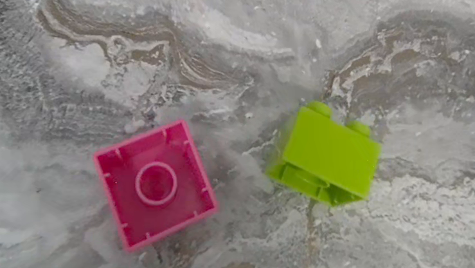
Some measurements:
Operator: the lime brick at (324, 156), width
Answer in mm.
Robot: 34 millimeters
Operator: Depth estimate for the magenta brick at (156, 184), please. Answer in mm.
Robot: 146 millimeters
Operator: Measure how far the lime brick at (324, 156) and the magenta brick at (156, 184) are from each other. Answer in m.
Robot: 0.057 meters
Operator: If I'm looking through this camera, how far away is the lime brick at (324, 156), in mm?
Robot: 145 millimeters
